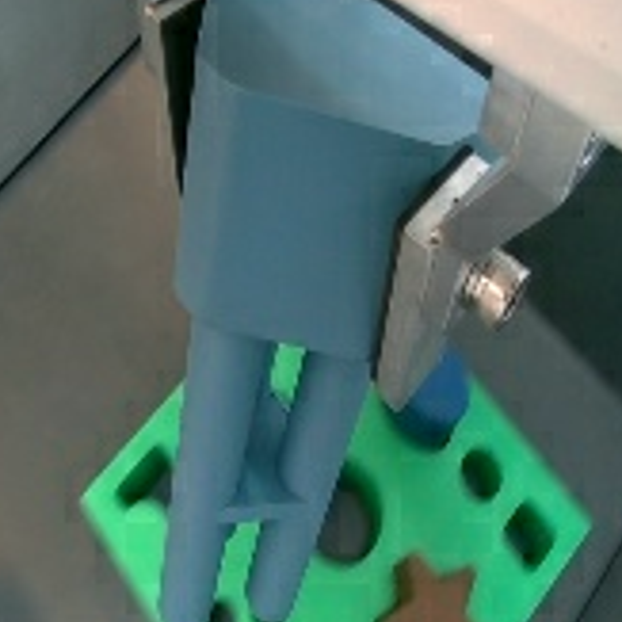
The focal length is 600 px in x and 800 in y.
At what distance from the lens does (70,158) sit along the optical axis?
19.79 inches

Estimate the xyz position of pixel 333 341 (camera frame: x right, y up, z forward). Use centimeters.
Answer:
(0.5, -0.6, 14.2)

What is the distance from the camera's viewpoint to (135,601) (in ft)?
1.307

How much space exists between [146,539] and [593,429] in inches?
12.83

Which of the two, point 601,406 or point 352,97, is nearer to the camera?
point 352,97

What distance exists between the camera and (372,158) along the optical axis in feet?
0.400

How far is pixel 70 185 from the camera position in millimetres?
495

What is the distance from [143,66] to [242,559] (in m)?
0.345

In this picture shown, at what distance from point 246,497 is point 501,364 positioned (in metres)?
0.330

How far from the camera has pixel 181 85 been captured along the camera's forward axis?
0.485 feet

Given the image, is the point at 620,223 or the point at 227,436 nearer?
the point at 227,436

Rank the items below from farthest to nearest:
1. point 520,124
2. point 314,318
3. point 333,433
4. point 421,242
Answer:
point 333,433
point 314,318
point 421,242
point 520,124

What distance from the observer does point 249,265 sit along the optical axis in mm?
133

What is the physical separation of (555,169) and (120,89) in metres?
0.497

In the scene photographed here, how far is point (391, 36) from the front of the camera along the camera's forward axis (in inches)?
5.79

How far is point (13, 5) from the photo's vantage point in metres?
0.481

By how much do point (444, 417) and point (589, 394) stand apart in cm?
17.4

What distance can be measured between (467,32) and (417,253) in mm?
42

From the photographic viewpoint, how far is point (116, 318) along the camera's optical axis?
461 mm

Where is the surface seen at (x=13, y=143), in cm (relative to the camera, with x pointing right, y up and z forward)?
(-25.0, 10.6, 48.9)

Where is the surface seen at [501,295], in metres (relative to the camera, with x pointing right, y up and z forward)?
(0.038, 0.002, 0.121)

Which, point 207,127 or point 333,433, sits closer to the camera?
point 207,127

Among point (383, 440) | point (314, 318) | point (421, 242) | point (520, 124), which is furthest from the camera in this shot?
point (383, 440)
